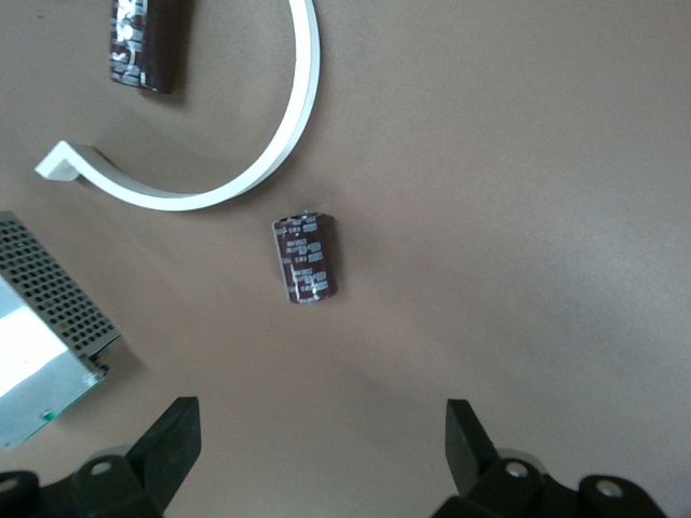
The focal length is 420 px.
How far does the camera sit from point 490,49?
0.694 feet

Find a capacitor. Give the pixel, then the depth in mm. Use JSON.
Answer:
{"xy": [307, 259], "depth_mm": 225}

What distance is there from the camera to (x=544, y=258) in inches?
9.38

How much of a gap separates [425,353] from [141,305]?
0.189m

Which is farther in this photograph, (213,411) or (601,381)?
(213,411)

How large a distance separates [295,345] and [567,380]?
0.172m

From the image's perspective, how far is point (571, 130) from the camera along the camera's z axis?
0.714ft

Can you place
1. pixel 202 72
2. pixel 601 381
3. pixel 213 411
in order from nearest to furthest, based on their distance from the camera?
1. pixel 202 72
2. pixel 601 381
3. pixel 213 411

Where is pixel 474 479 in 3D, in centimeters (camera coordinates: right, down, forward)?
(3.5, 6.0, 11.5)

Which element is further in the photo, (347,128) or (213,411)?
(213,411)

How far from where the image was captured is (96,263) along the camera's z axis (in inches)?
10.76

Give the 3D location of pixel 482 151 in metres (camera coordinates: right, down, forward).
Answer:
(0.072, -0.061, 0.226)

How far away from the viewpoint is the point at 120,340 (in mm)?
288

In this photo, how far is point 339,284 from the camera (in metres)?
0.258

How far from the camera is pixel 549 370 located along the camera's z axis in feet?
0.844

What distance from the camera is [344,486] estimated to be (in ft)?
0.987

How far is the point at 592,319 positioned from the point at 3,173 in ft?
1.226

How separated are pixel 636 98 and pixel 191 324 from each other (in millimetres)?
287
